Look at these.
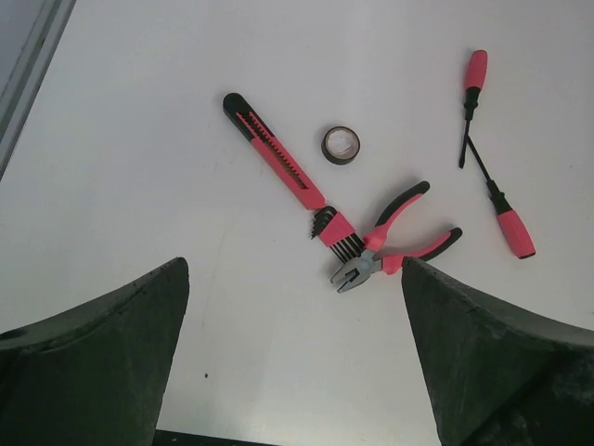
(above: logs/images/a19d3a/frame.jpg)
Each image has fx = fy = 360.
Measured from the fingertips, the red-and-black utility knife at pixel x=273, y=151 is 25.5 cm away.
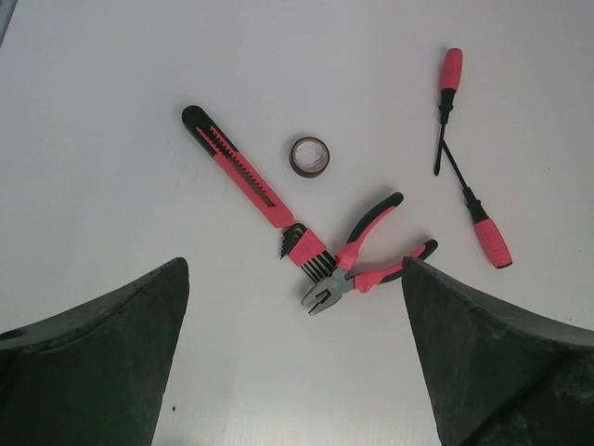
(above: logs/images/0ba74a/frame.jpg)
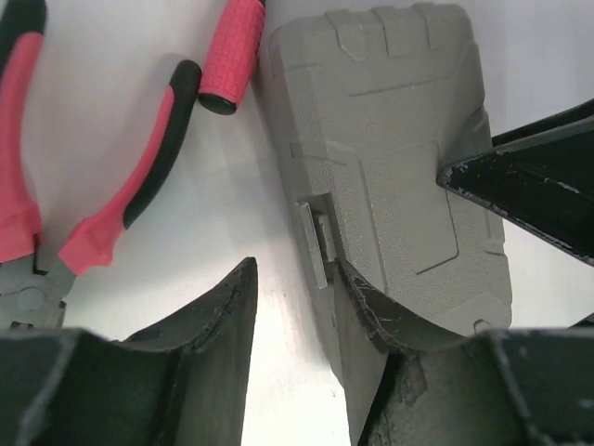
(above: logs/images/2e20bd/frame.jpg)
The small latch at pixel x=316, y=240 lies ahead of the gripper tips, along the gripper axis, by 2.8 cm.
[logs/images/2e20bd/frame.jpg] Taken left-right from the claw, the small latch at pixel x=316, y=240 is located 1.0 cm to the right.
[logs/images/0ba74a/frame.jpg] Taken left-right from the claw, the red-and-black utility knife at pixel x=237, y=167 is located 6.0 cm to the left.
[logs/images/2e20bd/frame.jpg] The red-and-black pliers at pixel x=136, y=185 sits 8.0 cm from the gripper's fingertips.
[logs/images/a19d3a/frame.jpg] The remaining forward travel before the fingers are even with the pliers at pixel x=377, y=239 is 14.4 cm.
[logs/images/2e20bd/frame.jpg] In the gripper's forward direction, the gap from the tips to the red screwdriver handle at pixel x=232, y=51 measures 9.0 cm.
